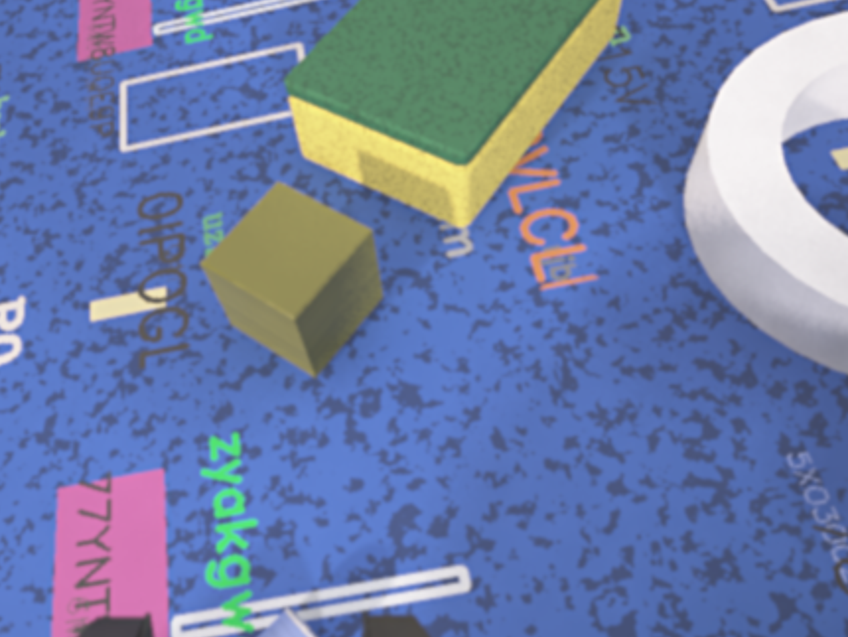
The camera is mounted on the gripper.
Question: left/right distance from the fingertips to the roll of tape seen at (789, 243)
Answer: 5in to the right

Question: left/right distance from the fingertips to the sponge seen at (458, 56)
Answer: 2in to the right

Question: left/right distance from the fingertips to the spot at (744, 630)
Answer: 4in to the right

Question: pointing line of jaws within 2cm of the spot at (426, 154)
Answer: No

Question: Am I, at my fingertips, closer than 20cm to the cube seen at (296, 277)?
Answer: Yes

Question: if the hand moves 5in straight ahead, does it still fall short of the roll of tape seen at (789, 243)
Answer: No

